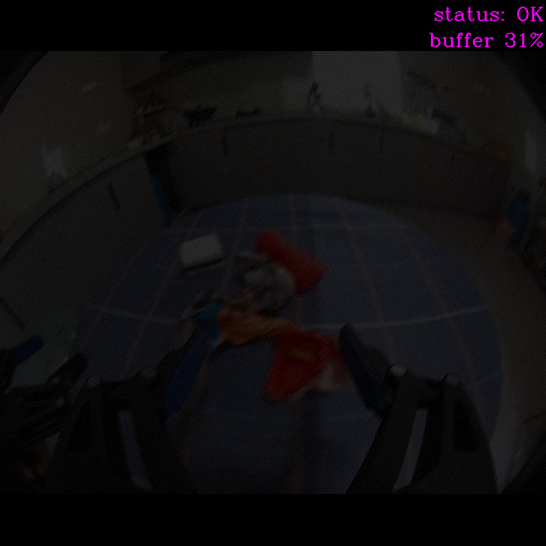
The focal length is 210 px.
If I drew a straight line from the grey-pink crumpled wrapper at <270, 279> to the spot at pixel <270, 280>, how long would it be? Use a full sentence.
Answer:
The direct distance between the grey-pink crumpled wrapper at <270, 279> and the spot at pixel <270, 280> works out to 0.2 centimeters.
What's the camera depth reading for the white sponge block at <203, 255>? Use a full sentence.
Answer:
The camera is separated from the white sponge block at <203, 255> by 26.9 centimeters.
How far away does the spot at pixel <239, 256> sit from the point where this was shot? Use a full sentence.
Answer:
From where the picture was taken, the spot at pixel <239, 256> is about 24.3 centimeters away.
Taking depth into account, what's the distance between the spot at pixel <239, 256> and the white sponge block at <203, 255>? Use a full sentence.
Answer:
The distance separating the spot at pixel <239, 256> and the white sponge block at <203, 255> is roughly 5.8 centimeters.
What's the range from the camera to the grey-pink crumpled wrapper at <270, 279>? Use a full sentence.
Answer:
In this image, the depth of the grey-pink crumpled wrapper at <270, 279> is roughly 21.3 centimeters.
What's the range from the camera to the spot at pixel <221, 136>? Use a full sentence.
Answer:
The spot at pixel <221, 136> lies at roughly 132.6 centimeters from the camera.
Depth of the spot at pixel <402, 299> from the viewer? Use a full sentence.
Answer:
The estimated depth of the spot at pixel <402, 299> from the camera is 20.9 centimeters.
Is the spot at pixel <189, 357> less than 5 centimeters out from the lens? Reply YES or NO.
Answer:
NO
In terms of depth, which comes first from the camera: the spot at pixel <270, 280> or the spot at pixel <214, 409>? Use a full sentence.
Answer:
In this photo, of the spot at pixel <270, 280> and the spot at pixel <214, 409>, the one closer to the camera is the spot at pixel <214, 409>.
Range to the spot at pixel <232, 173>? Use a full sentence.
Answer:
The camera sees the spot at pixel <232, 173> at a depth of 155.0 centimeters.
